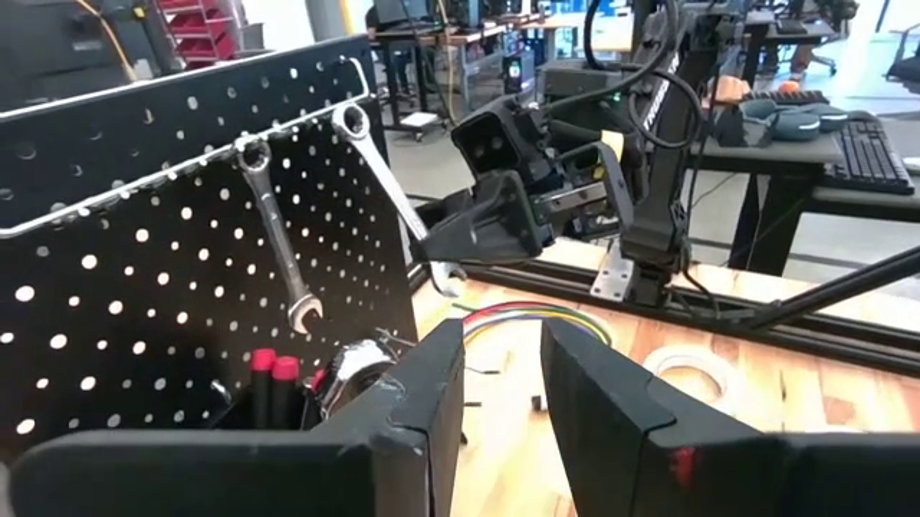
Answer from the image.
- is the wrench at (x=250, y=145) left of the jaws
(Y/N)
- Y
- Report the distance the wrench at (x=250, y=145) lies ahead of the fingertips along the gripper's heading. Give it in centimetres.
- The wrench at (x=250, y=145): 14.8 centimetres.
